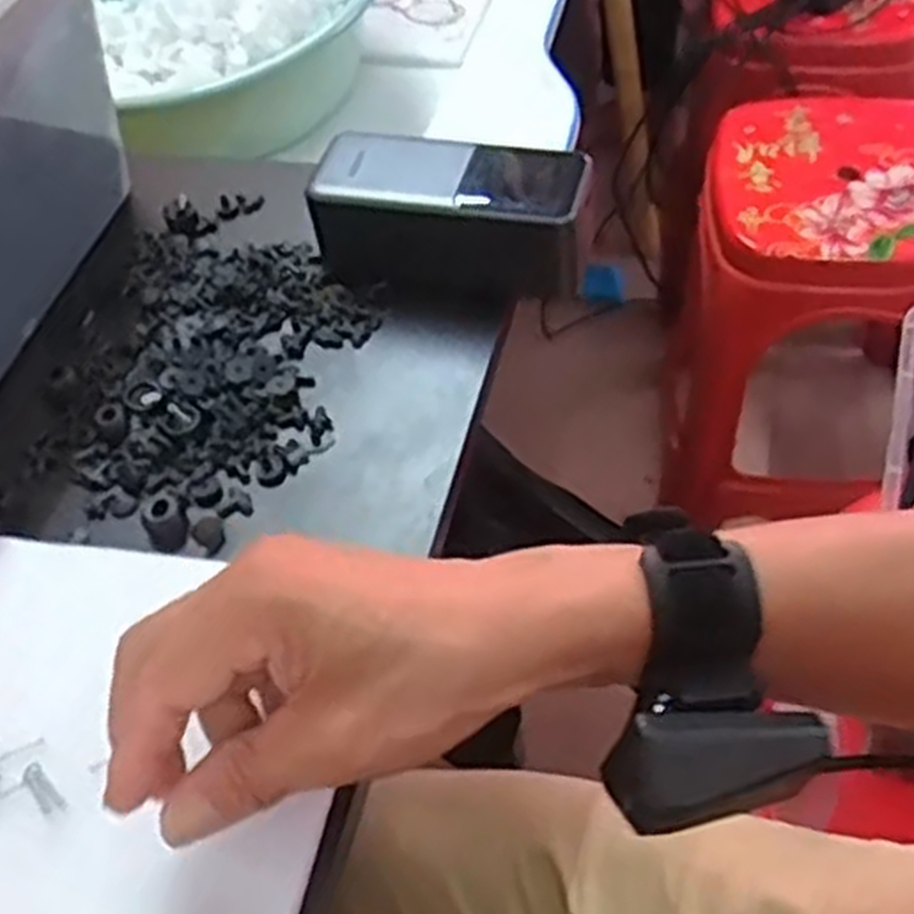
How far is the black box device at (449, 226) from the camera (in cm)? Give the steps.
Edges: (306, 201), (577, 226)
Real span: about 13.4 cm
Span in pixels = sqrt((577 - 306)^2 + (226 - 201)^2) = 272 px
Focal length: about 1080 px
Depth = focal length * real span / span in pixels = 1080 * 13.4 / 272 = 53.2 cm
